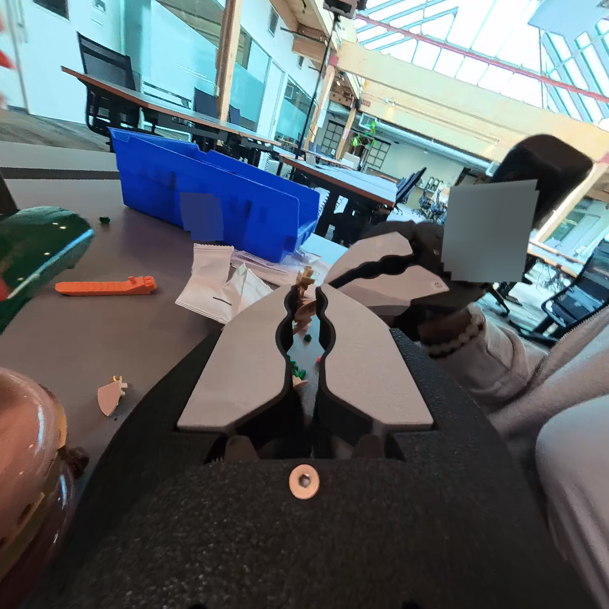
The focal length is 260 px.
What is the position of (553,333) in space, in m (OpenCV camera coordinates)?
(2.347, 0.277, 2.413)

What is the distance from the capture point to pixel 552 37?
4028mm

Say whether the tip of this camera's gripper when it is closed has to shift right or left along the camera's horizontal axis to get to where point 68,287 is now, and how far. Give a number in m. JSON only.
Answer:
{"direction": "left", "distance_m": 0.202}

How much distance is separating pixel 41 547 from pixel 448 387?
150 millimetres

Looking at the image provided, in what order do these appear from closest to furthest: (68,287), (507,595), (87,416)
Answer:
(507,595) → (87,416) → (68,287)

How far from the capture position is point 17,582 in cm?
8.4

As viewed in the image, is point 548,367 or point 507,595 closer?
point 507,595

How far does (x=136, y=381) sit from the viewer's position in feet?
0.577

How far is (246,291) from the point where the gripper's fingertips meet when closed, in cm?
13.3

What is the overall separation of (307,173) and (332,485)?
71.80 inches

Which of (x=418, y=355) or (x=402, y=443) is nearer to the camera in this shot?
(x=402, y=443)

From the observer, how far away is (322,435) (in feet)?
0.614

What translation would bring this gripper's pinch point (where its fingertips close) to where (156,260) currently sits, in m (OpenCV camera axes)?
(-0.179, -0.044, 0.164)

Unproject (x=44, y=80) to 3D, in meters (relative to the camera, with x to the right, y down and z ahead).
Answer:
(-3.482, -3.005, 3.427)

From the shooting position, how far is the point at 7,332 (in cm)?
17.4

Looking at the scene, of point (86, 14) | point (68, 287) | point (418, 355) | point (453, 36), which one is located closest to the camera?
point (418, 355)

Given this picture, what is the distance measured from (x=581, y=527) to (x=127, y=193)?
580mm

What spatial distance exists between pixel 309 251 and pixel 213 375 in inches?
18.12

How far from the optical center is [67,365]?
0.554 ft

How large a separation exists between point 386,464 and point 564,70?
23.843ft

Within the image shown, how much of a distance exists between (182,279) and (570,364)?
1.273 ft

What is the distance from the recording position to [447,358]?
25.3 centimetres

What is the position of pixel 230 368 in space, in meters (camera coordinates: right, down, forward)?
(-0.023, 0.020, 0.080)

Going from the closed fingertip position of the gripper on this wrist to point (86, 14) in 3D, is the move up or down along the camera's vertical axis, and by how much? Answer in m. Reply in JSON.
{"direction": "up", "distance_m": 3.998}

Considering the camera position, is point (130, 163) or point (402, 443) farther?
point (130, 163)

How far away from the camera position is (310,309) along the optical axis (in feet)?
0.449

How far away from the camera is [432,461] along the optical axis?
0.056 meters
